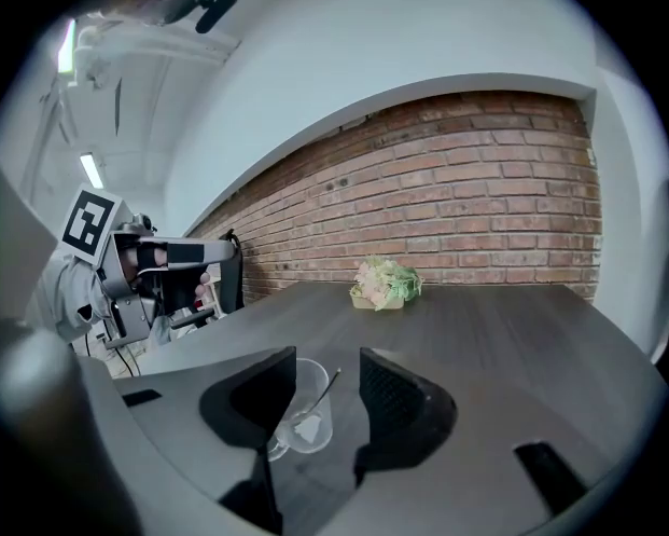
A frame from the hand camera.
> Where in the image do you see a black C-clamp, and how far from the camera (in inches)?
Can't see any black C-clamp
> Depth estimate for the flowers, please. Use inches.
About 17.5 in
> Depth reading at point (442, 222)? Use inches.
About 19.5 in
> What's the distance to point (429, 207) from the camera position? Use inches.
About 19.8 in
